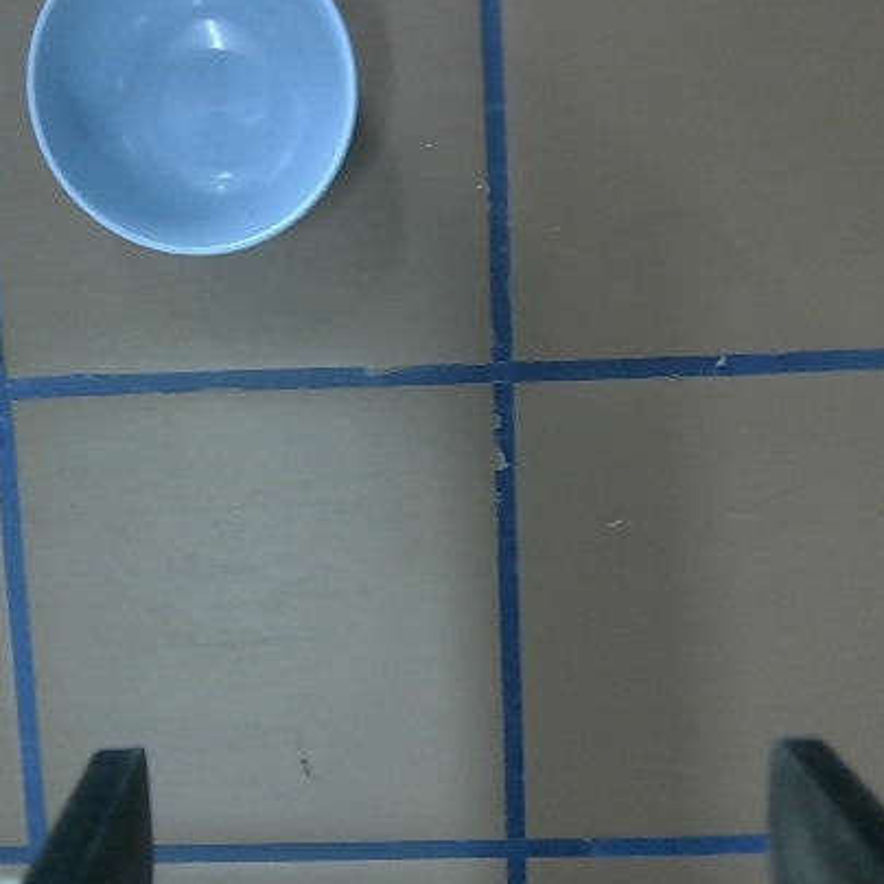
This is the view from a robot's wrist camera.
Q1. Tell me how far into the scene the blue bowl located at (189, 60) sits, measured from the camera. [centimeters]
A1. ~46 cm

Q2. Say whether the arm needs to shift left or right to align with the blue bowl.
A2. left

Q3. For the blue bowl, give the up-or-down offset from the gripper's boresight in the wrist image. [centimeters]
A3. 18 cm up

